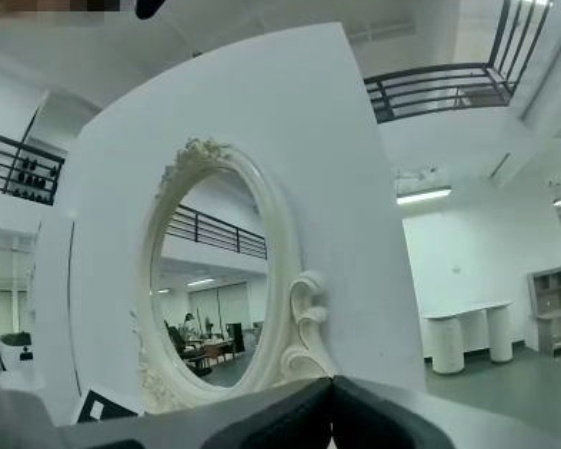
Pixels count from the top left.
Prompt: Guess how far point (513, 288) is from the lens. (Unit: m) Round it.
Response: 1.78 m

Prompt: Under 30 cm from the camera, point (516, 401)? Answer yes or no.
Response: no

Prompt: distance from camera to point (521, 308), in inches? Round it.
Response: 64 in

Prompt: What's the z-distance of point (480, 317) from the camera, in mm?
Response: 1933 mm

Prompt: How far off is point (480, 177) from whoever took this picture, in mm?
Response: 2384 mm

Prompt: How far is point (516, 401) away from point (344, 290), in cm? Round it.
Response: 215 cm

